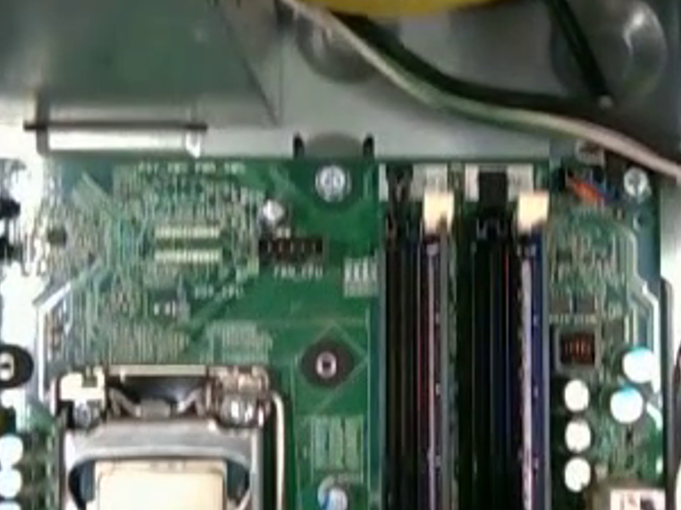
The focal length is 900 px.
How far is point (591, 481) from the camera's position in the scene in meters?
0.20

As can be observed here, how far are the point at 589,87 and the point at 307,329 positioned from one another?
0.09 m

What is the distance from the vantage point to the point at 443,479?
20.7 centimetres

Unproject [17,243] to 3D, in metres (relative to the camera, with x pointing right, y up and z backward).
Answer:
(-0.076, 0.003, -0.218)

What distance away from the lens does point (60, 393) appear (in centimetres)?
21.1

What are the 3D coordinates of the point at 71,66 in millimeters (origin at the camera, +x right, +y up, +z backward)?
(-50, 35, -173)

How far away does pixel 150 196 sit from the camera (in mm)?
218

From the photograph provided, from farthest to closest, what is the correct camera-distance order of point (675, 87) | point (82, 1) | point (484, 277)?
point (675, 87) > point (484, 277) > point (82, 1)

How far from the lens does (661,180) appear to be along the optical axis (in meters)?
0.22

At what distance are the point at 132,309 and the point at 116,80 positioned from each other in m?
0.06

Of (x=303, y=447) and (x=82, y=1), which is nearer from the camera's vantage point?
(x=82, y=1)

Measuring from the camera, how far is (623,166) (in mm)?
211

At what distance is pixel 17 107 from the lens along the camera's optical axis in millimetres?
206

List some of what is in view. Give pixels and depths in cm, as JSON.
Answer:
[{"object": "rails", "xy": [412, 402], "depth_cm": 20.9}]

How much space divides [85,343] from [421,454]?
8.3 cm

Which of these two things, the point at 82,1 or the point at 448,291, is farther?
the point at 448,291

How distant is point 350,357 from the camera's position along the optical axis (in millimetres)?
214

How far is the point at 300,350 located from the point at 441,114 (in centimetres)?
6.8
